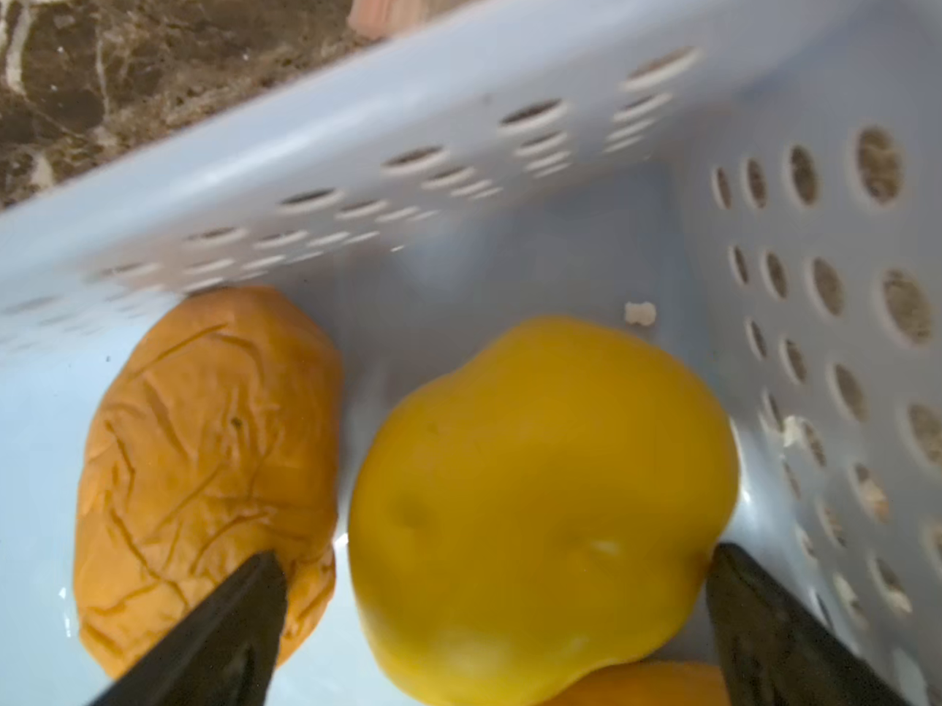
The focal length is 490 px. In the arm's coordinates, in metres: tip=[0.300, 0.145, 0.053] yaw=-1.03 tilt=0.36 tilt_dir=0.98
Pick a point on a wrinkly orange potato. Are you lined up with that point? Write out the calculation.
Wrinkly orange potato: pixel (207, 484)
Going straight down, the gripper lands at: (497, 574)
Offset right in the picture ≈ -0.057 m
Offset up in the picture ≈ 0.016 m
Picture right, in the arm's axes = (cos(yaw), sin(yaw)) = (cos(-1.03), sin(-1.03)) = (0.515, -0.857)
Picture up, in the arm's axes = (-sin(yaw), cos(yaw)) = (0.857, 0.515)
Move = offset right × picture right + offset up × picture up = -0.057 × (0.515, -0.857) + 0.016 × (0.857, 0.515) = (-0.016, 0.057) m
New position = tip + move = (0.300, 0.145) + (-0.016, 0.057) = (0.284, 0.202) m
Distance to move = √((-0.016)² + 0.057²) = 0.059 m
Lined up (within 0.02 m)? 0.059 ≥ 0.02, so no
